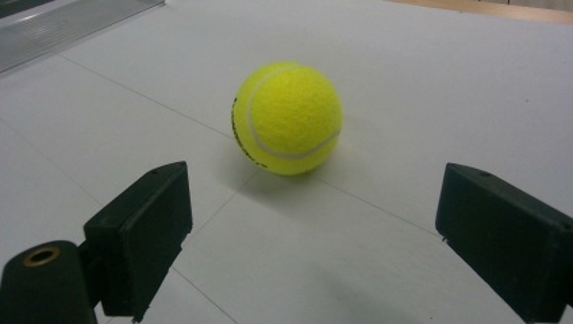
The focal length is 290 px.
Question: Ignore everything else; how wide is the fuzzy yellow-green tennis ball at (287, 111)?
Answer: 60 millimetres or so.

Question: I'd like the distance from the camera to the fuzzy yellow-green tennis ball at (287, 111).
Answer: Around 148 millimetres.

